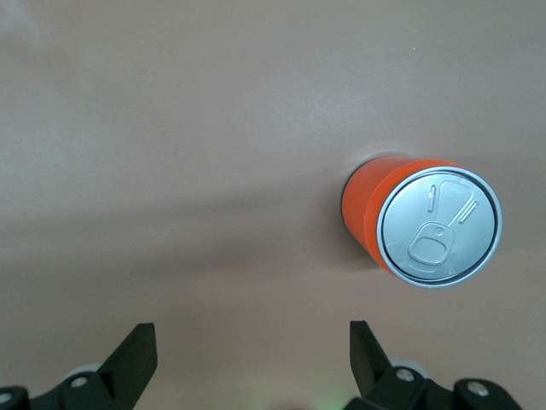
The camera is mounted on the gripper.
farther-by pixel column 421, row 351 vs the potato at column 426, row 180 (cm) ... not in view
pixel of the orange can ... column 422, row 224
